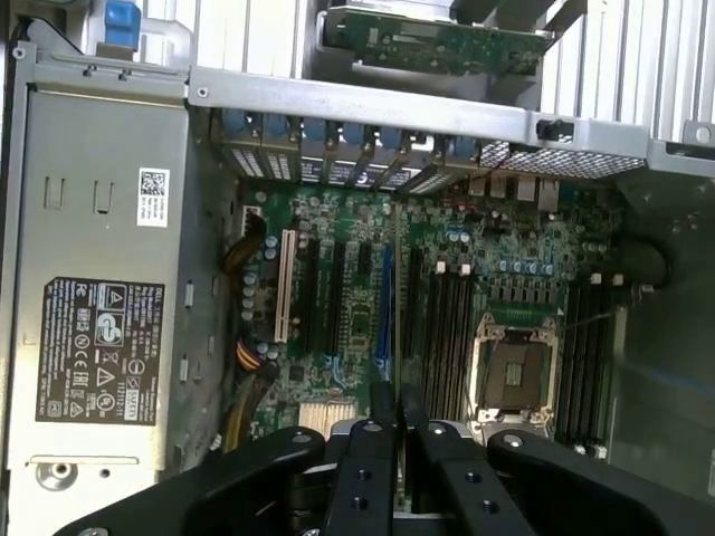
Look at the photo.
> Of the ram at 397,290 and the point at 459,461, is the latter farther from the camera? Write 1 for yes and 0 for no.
0
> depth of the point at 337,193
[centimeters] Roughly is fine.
The depth is 35 centimeters.
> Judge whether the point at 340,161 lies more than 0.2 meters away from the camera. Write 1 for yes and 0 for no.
1
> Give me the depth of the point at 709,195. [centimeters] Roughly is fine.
Estimated at 27 centimeters.
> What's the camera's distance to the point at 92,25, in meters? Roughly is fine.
The camera is 0.34 meters from the point at 92,25.
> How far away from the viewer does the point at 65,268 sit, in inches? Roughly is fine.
About 8 inches.
